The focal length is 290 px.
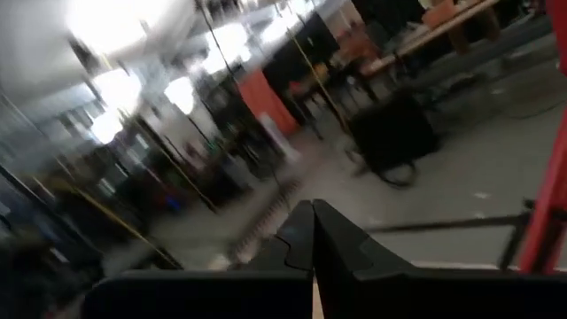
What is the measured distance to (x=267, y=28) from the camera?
410.2cm

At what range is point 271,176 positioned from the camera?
4.582 meters

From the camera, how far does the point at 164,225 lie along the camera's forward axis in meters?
5.284

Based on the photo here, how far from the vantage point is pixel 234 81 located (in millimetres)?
4330

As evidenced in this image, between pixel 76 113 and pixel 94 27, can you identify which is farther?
pixel 76 113

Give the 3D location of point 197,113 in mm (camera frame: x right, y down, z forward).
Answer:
(-1365, -725, 4447)

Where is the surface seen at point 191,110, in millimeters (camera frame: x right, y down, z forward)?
(-1443, -778, 4434)

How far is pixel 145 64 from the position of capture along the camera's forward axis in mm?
3870

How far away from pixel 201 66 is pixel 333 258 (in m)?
4.591

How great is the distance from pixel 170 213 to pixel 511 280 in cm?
531.4

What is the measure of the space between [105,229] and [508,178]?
2138 mm

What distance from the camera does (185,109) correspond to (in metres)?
4.429

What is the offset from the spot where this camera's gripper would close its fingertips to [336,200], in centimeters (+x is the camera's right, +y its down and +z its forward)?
(47.4, 36.3, 266.7)

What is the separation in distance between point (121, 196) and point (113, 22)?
2.577 meters

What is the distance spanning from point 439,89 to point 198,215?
4075 millimetres

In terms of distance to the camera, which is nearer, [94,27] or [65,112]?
[94,27]

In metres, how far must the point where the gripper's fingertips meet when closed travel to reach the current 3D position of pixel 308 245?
0.039

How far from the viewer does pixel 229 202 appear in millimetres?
4722

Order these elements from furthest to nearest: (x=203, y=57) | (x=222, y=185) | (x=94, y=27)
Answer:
(x=222, y=185)
(x=203, y=57)
(x=94, y=27)

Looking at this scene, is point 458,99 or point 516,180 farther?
point 458,99

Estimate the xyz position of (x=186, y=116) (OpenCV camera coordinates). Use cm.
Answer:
(-152.8, -68.3, 444.1)

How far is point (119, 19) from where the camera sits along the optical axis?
3148mm

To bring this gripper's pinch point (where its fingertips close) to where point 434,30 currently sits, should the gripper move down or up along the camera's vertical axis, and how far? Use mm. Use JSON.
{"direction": "up", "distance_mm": 1048}

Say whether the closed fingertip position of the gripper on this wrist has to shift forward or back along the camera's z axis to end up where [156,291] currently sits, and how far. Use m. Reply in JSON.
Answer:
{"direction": "back", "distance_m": 0.074}

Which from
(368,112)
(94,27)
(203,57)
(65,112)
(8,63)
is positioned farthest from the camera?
(203,57)

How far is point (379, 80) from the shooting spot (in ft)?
9.843

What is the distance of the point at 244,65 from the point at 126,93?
1.682 metres
